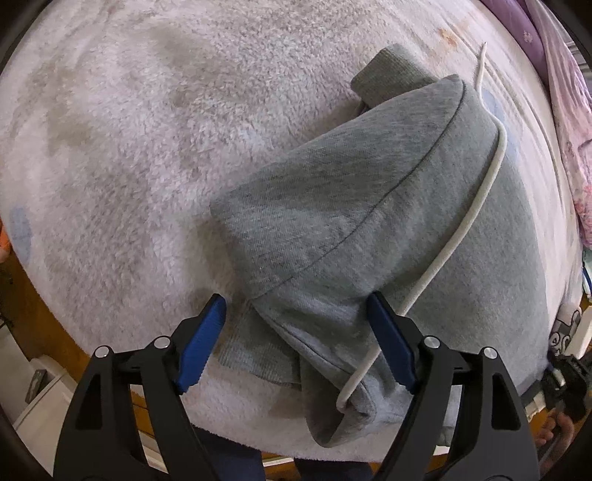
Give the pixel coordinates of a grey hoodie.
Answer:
[370, 222]

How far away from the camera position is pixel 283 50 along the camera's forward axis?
193 mm

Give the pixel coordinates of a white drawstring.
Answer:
(470, 218)

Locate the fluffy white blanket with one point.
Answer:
(129, 148)
